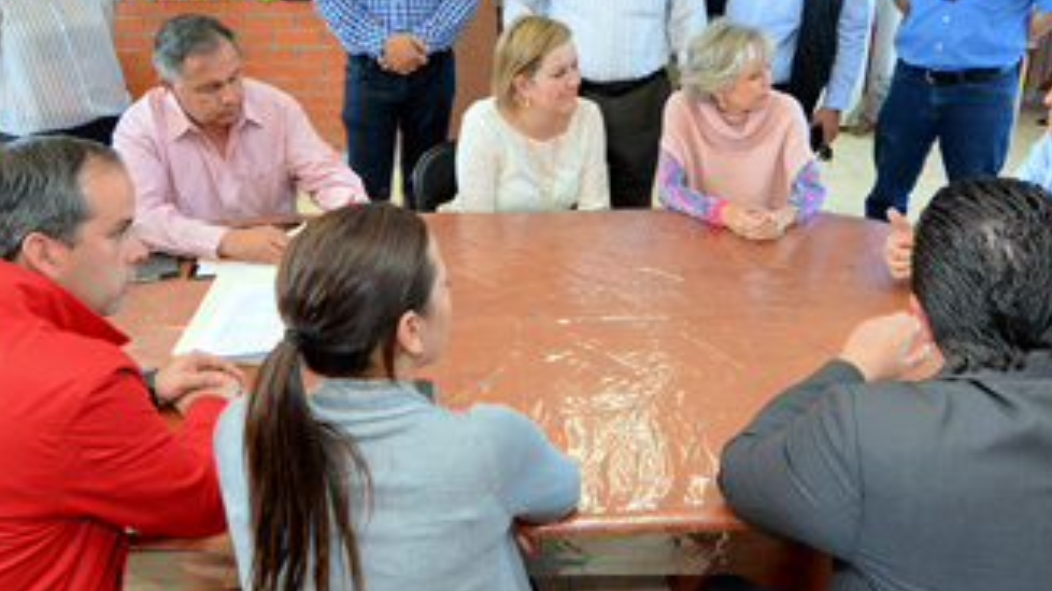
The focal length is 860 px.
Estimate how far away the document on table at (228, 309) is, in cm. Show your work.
Endpoints: (181, 333), (283, 333)
True size ≈ 20.3 cm
Size in pixels = 283 − 181 = 102 px
Depth = focal length × true size ÷ size in pixels = 860 × 20.3 ÷ 102 = 171.2 cm
